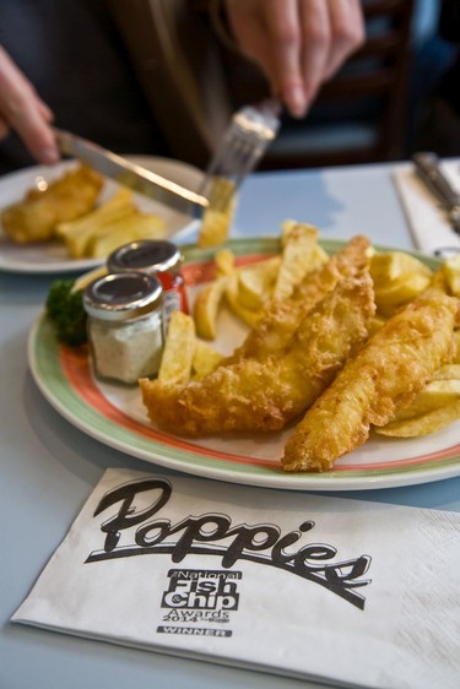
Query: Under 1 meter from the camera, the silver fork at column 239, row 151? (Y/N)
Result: Y.
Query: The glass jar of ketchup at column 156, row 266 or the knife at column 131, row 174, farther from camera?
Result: The knife.
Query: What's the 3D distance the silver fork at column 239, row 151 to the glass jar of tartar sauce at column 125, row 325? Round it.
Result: Roughly 0.24 meters.
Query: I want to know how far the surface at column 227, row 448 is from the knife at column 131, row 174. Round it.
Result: Roughly 0.25 meters.
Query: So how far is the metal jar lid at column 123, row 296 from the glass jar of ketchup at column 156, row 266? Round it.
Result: Roughly 0.04 meters.
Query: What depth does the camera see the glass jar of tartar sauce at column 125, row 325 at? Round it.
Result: Roughly 0.57 meters.
